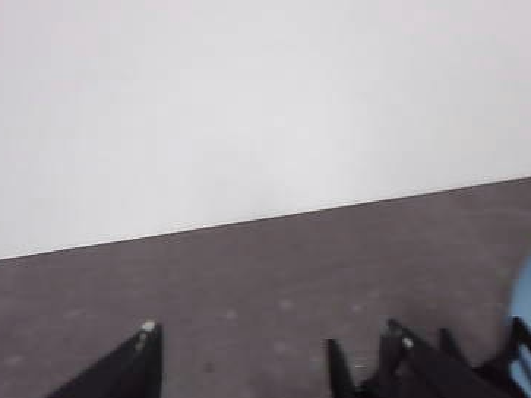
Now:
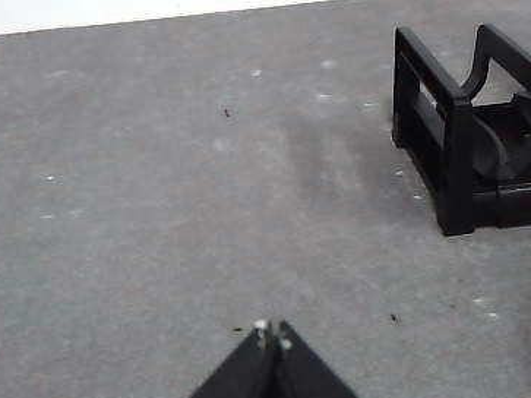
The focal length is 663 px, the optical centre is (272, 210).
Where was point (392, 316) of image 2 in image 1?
out of view
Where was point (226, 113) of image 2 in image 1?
[207, 367]
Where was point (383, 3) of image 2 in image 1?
[329, 222]
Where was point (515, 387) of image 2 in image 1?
out of view
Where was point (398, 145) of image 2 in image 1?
out of view
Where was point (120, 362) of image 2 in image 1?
out of view
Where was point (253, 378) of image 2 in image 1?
on the gripper
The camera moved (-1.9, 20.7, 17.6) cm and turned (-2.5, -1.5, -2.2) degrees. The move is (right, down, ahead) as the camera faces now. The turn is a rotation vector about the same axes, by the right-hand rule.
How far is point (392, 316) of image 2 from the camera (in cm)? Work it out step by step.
Same point in image 1: out of view, so can't triangulate
Depth ≈ 30.9 cm
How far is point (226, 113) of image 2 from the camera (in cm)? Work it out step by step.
Same point in image 1: (207, 367)
Lens distortion: small
With the camera's turn undone = (207, 367) rotated by (2.5, 1.5, 2.2) degrees = (220, 334)
Disparity in y = 334 - 113 = 221 px
Pixels from centre = 334 - 210 = 124 px
Depth = (focal length * move down - pixels from centre * move ahead) / disparity = (663 * 20.7 - 124 * 17.6) / 221 = (13724.1 - 2182.4) / 221 = 11541.7 / 221 = 52.2 cm
